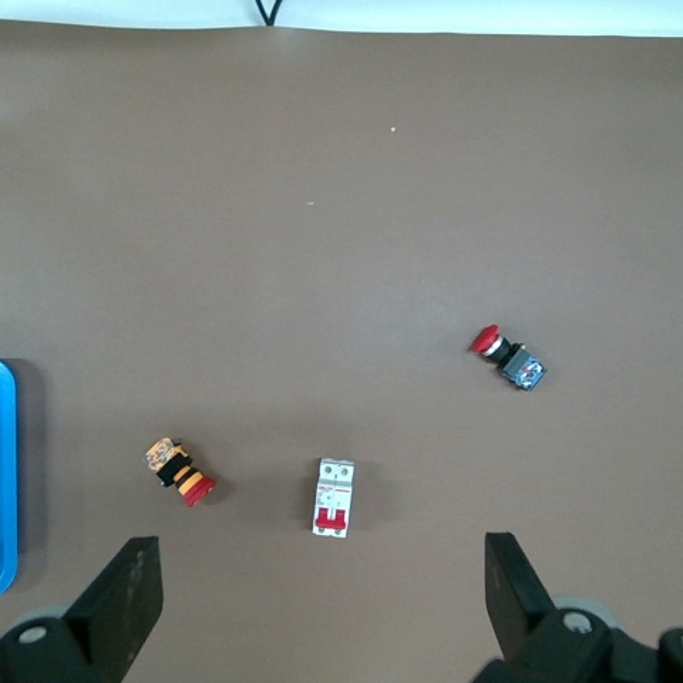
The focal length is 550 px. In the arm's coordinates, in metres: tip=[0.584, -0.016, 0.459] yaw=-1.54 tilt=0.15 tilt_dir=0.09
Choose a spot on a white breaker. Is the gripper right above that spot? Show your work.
White breaker: pixel (336, 498)
Going straight down, the gripper lands at: (350, 409)
Offset right in the image ≈ -0.015 m
Offset up in the image ≈ -0.086 m
Image right, in the arm's axes = (cos(yaw), sin(yaw)) = (cos(-1.54), sin(-1.54)) = (0.031, -1.000)
Image up, in the arm's axes = (-sin(yaw), cos(yaw)) = (1.000, 0.031)
Move = offset right × image right + offset up × image up = -0.015 × (0.031, -1.000) + (-0.086) × (1.000, 0.031) = (-0.086, 0.012) m
Goal = tip + move = (0.584, -0.016) + (-0.086, 0.012) = (0.498, -0.004) m
Distance to move = √((-0.086)² + 0.012²) = 0.087 m
Lined up (within 0.02 m)? 0.087 ≥ 0.02, so no
